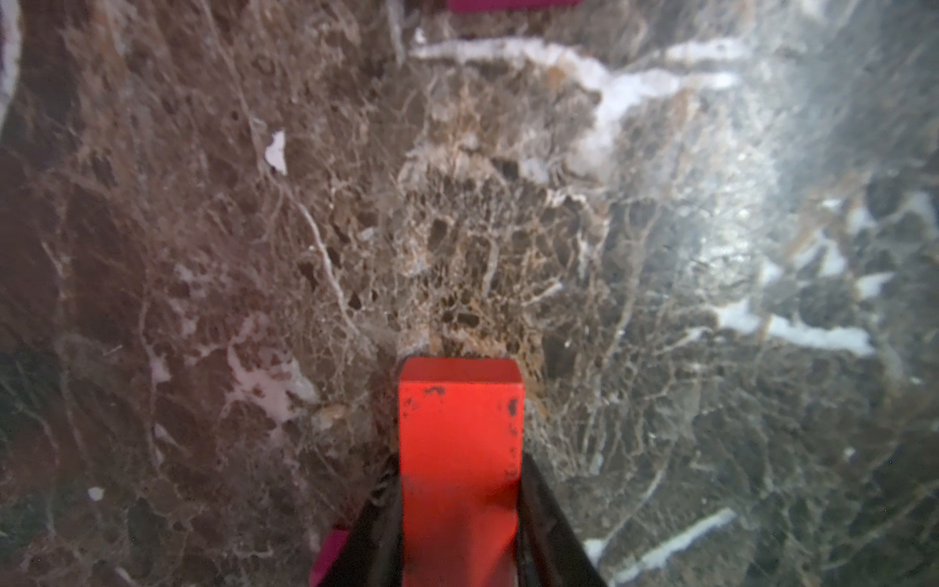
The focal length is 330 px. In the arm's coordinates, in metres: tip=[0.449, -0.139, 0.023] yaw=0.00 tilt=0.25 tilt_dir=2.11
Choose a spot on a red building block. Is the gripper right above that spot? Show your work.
Red building block: pixel (459, 448)
Going straight down, the gripper lands at: (461, 470)
Offset right in the image ~ 0.001 m
Offset up in the image ~ 0.018 m
Image right, in the arm's axes = (cos(yaw), sin(yaw)) = (cos(0.00), sin(0.00)) = (1.000, 0.000)
Image up, in the arm's axes = (-sin(yaw), cos(yaw)) = (0.000, 1.000)
Move = offset right * image right + offset up * image up = 0.001 * (1.000, 0.000) + 0.018 * (0.000, 1.000) = (0.001, 0.018) m
Target = tip + move = (0.449, -0.139) + (0.001, 0.018) = (0.450, -0.121) m
Distance to move = sqrt(0.001**2 + 0.018**2) = 0.018 m
Lined up (within 0.02 m)? 0.018 < 0.02, so yes
